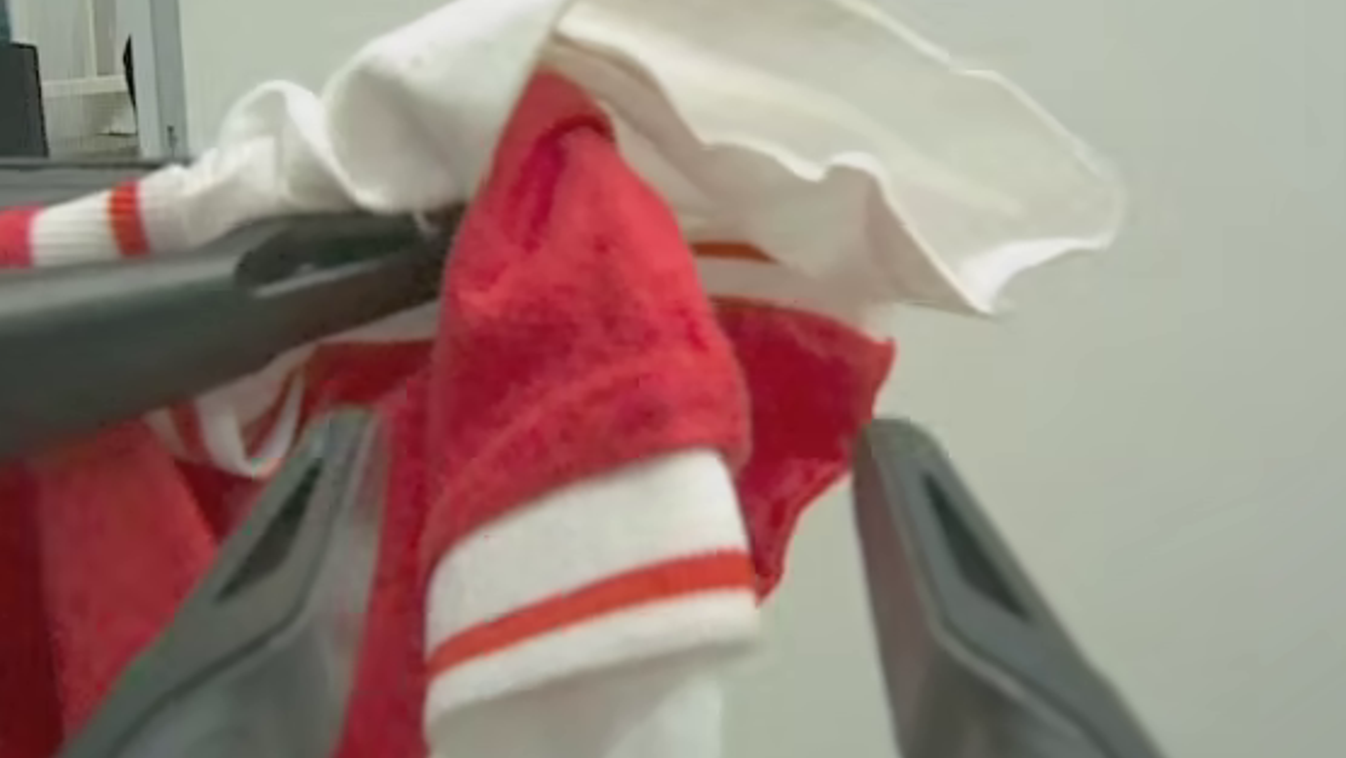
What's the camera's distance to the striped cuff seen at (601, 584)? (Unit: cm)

The camera is 8.8 centimetres from the striped cuff seen at (601, 584).

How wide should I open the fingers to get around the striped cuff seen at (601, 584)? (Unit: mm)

14 millimetres, roughly.

